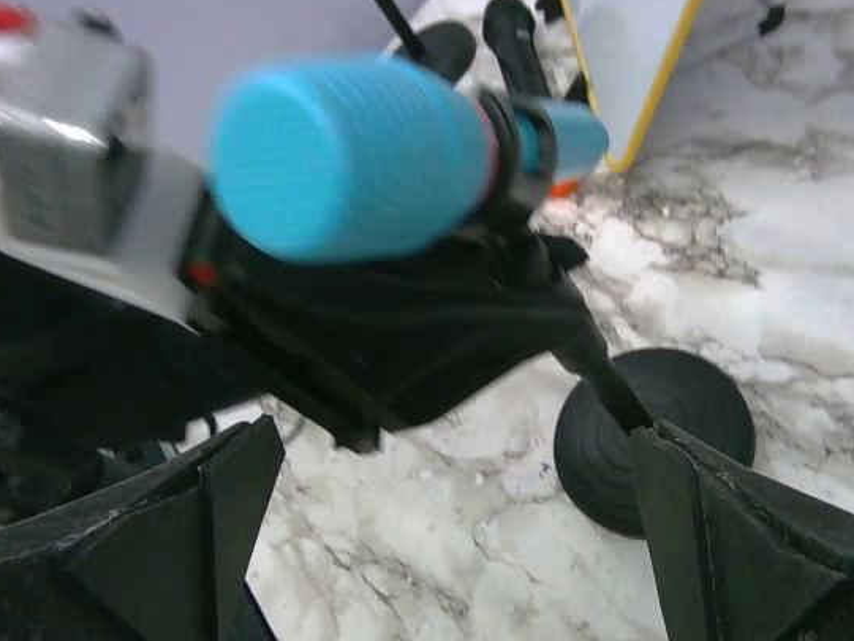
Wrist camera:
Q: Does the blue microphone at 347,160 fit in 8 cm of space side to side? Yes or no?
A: Yes
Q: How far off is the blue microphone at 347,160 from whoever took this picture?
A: ~110 mm
